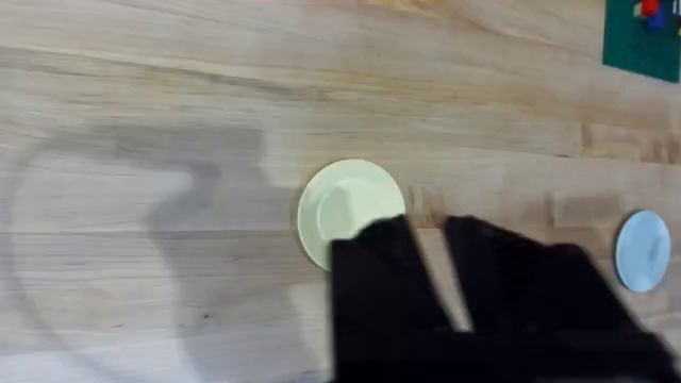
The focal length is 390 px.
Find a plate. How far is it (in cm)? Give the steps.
Pixel: (351, 197)
Edge pixels: (300, 238), (388, 172)
Size in the image = √((388 − 300)² + (238 − 172)²) = 110 px
Actual size ≈ 11.0 cm
Distance from the camera = focal length × actual size / size in the image = 390 × 11.0 / 110 = 39.0 cm
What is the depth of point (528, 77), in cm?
46.7
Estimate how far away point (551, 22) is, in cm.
47.8
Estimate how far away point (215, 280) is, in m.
0.340
